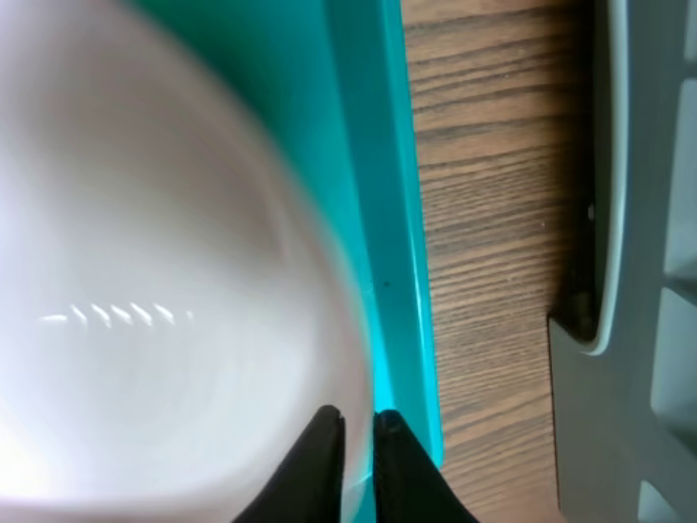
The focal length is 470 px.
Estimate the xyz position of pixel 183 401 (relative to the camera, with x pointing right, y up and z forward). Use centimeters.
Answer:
(-5.8, -5.0, 16.8)

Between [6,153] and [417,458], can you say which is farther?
[6,153]

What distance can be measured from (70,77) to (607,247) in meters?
0.151

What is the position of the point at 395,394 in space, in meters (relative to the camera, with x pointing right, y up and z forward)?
(0.019, -0.053, 0.188)

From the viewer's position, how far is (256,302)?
156 mm

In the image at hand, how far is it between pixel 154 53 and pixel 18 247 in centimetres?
6.8

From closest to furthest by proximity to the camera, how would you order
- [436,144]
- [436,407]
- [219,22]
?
[219,22]
[436,144]
[436,407]

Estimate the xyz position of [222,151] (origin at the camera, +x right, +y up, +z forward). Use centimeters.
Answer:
(-3.5, 3.1, 13.3)

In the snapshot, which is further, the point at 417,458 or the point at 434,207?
the point at 434,207

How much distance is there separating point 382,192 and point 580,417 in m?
0.133

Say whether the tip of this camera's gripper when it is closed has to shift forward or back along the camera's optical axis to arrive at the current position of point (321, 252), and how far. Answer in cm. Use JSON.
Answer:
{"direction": "forward", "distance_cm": 5.7}

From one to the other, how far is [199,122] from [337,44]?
42 millimetres

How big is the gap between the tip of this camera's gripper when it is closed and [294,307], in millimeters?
69

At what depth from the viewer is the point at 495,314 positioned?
18.4cm

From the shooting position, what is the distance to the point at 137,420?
0.553 feet

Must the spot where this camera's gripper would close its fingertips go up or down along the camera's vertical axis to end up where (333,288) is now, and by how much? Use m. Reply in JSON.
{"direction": "up", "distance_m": 0.025}

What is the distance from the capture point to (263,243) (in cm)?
14.7

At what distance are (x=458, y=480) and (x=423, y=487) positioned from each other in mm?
193

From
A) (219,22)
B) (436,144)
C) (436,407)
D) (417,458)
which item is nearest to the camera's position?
(417,458)

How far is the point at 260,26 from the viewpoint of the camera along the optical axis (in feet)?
0.395

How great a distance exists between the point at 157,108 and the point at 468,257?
111 mm

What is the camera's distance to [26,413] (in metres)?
0.158

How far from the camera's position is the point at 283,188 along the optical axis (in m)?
0.141

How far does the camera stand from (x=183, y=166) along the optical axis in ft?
0.434

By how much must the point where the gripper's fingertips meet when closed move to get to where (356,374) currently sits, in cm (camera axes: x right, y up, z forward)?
(0.2, -0.8, 8.2)

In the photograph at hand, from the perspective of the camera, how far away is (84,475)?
172mm
